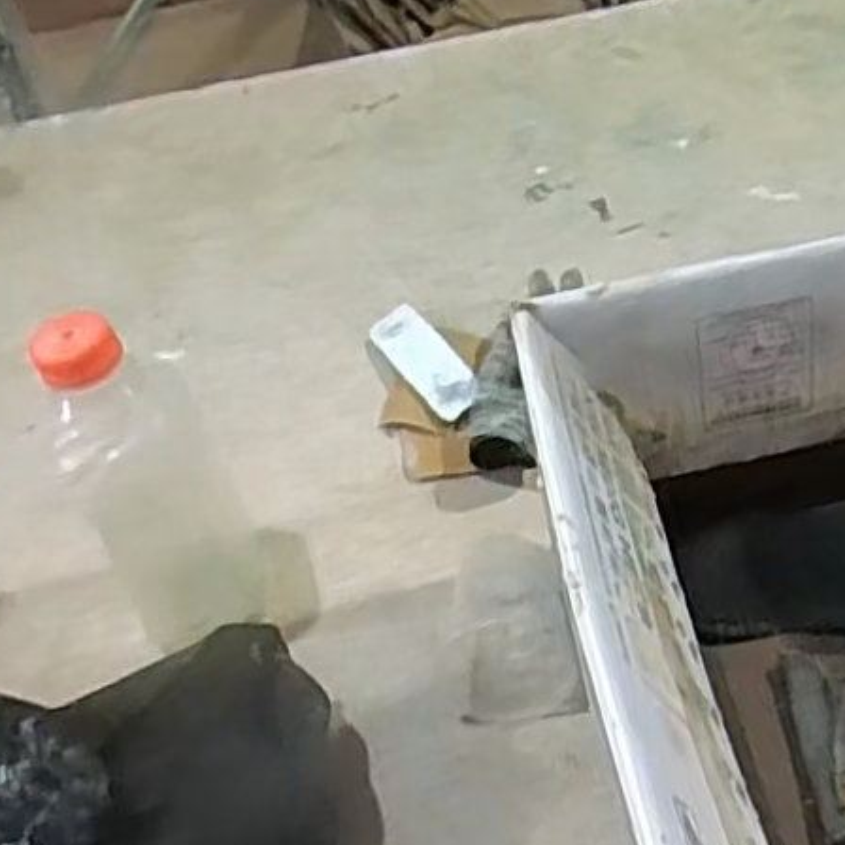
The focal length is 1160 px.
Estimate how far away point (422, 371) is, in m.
0.830
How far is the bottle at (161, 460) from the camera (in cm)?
64.2
